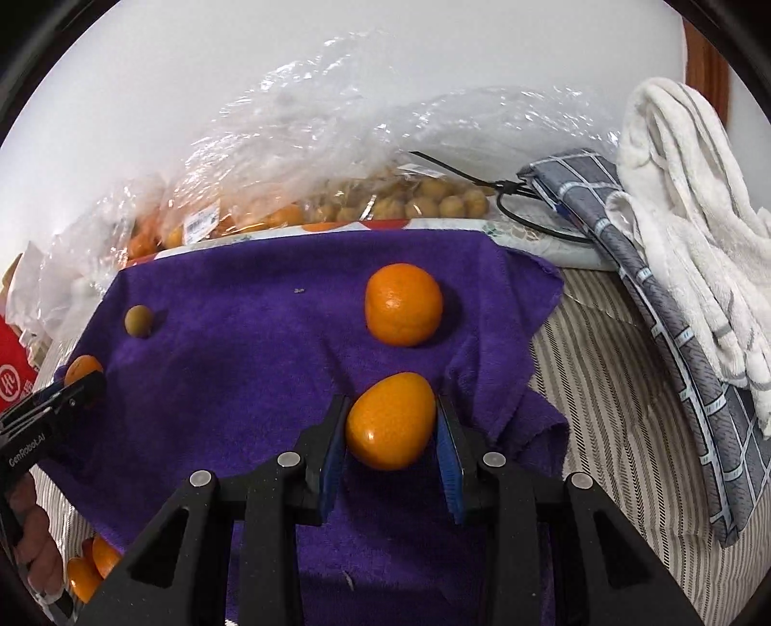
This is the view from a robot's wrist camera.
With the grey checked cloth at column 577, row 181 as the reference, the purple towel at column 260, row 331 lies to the left in the picture.
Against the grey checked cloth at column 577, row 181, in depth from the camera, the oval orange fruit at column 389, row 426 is closer.
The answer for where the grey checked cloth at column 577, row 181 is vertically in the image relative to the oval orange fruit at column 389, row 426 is up.
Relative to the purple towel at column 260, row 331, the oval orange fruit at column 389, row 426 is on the right in the image.
